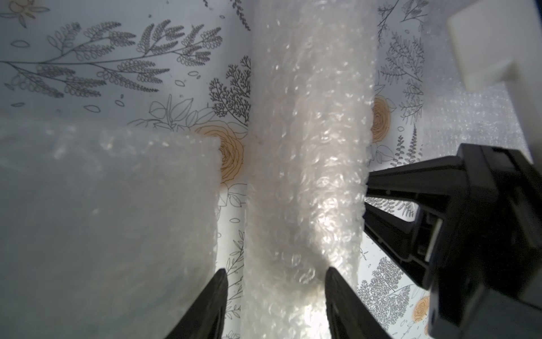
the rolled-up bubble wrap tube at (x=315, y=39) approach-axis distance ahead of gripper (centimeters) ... 3.9
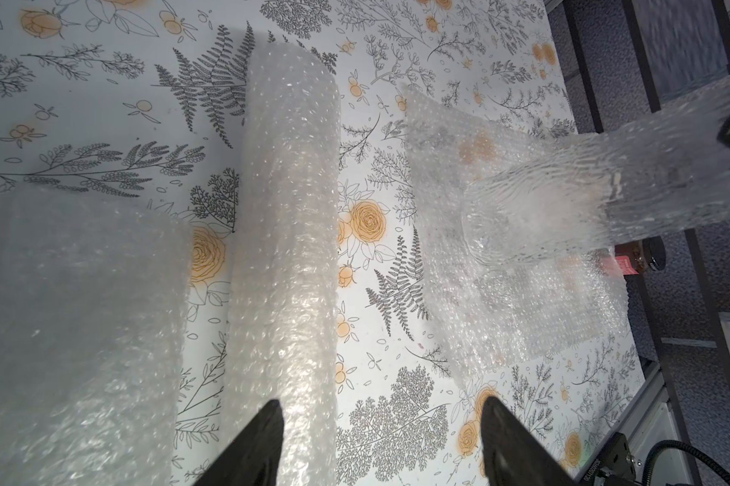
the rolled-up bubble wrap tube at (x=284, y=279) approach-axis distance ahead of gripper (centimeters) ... 8.6
